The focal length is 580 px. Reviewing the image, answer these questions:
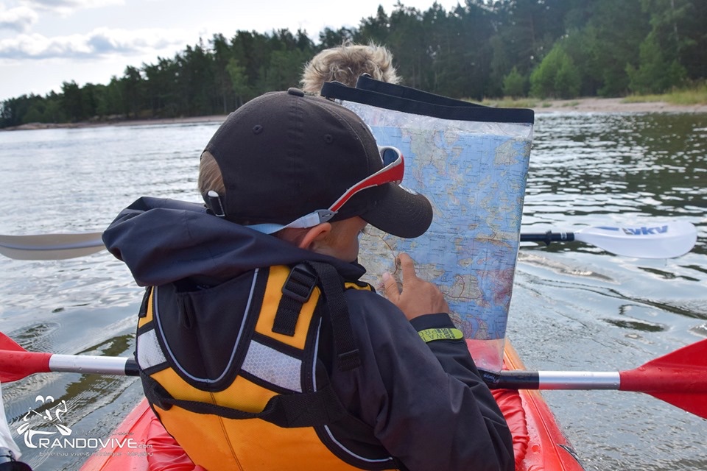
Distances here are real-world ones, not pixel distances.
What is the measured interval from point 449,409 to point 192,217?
0.68 meters

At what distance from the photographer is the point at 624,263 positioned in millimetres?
6043

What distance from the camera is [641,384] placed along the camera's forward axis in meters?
2.24

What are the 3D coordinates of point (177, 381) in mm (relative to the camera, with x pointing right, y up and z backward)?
(-402, -333, -1313)

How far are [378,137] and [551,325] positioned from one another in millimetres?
3249

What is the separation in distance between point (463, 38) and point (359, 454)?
8424cm

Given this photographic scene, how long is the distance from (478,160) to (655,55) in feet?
175

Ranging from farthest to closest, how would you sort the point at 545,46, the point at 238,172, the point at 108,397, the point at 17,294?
the point at 545,46, the point at 17,294, the point at 108,397, the point at 238,172

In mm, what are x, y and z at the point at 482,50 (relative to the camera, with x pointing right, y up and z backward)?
(17481, 25195, -78375)

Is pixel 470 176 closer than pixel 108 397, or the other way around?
pixel 470 176

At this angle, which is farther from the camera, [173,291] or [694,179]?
[694,179]

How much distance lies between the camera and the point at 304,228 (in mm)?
1344

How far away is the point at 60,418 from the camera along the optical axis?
3.62m

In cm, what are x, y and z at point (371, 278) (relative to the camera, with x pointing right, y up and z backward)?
(7, -17, -221)

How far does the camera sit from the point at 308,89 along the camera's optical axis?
4074 millimetres

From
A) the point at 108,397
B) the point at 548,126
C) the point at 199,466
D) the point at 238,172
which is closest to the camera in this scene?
the point at 238,172

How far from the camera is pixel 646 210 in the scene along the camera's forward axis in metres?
8.20

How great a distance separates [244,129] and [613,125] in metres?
27.6

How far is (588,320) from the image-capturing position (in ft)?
15.6

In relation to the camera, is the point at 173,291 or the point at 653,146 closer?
the point at 173,291

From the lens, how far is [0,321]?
17.2 ft

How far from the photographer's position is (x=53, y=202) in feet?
40.3

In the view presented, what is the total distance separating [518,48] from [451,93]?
411 inches
